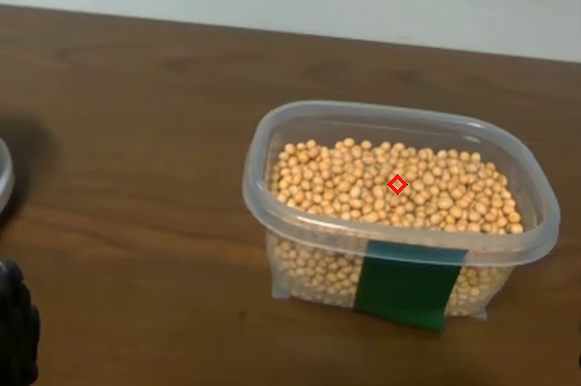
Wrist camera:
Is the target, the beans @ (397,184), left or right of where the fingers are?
Right.

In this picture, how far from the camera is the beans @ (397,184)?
About 308 mm.

